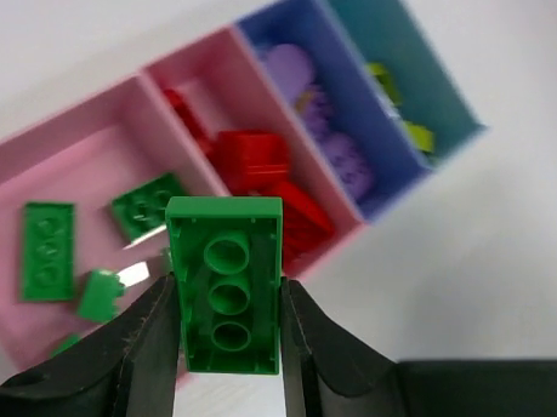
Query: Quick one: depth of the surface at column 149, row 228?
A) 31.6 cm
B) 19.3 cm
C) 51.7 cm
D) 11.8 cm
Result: A
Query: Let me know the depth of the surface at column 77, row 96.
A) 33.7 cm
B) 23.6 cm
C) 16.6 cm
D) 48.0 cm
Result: A
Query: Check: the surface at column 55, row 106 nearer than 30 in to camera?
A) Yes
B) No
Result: A
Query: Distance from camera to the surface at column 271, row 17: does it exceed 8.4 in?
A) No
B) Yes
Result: B
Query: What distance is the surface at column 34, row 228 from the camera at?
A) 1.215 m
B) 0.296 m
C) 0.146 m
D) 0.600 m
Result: B
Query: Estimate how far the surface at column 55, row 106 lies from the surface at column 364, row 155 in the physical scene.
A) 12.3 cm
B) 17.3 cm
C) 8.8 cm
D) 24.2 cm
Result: D
